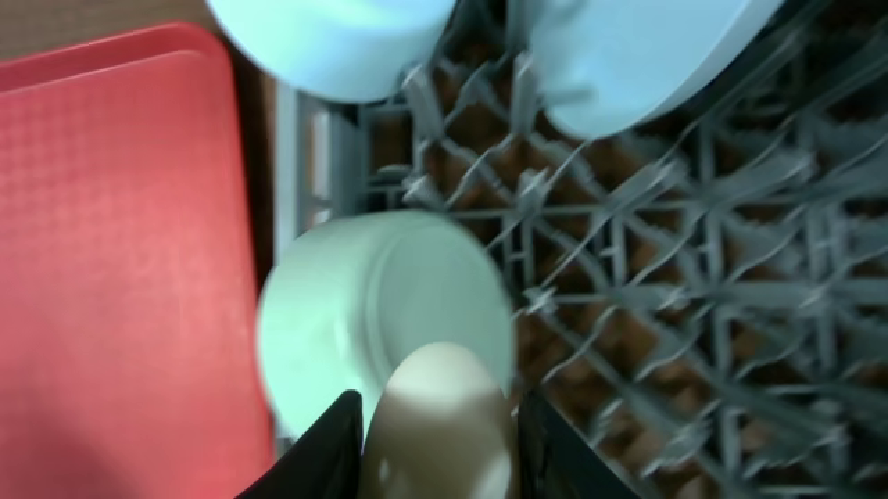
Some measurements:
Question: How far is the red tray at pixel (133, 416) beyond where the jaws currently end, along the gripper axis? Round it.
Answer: approx. 16 cm

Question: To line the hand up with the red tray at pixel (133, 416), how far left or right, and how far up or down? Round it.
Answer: left by 21 cm and down by 16 cm

